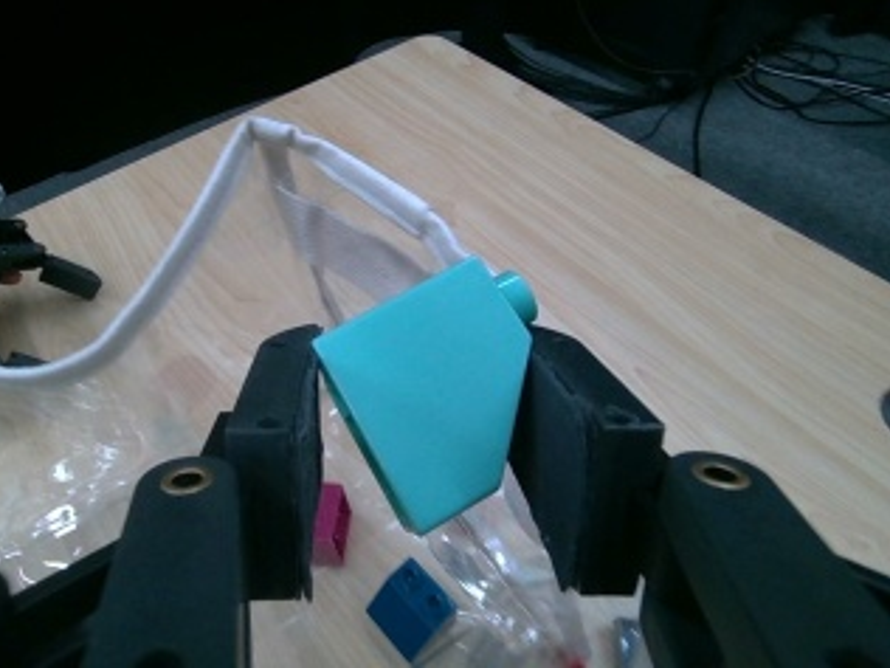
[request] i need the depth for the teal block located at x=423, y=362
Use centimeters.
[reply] about 9.3 cm
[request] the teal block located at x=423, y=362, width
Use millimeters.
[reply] about 29 mm
